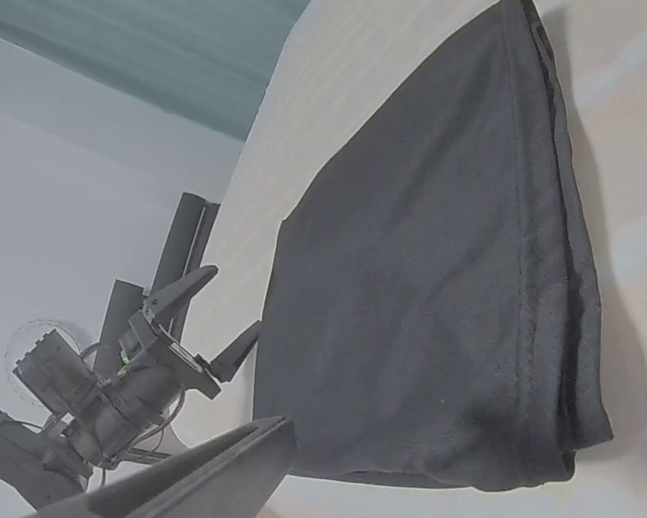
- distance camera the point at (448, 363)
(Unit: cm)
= 14.8
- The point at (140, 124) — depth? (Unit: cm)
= 253.9
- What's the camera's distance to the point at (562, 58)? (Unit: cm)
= 14.9
